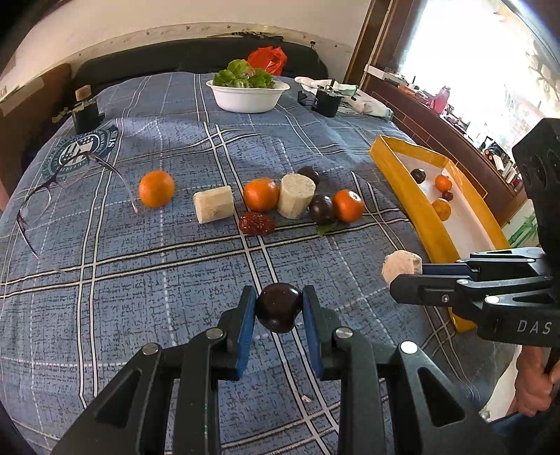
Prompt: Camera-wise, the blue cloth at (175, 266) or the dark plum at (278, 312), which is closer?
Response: The dark plum, by the look of it.

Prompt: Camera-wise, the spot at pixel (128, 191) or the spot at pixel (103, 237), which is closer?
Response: The spot at pixel (103, 237), by the look of it.

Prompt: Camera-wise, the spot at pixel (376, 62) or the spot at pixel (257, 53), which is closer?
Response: The spot at pixel (257, 53), by the look of it.

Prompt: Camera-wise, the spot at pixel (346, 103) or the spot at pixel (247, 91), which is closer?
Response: The spot at pixel (247, 91), by the look of it.

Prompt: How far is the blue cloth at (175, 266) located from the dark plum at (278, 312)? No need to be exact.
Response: I get 98 mm.

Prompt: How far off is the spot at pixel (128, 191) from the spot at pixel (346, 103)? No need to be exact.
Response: My estimate is 577 mm.

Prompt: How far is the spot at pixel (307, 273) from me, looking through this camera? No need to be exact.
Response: Close to 179 mm.

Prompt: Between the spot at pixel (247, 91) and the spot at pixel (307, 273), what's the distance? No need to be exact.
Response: I'd say 288 mm.

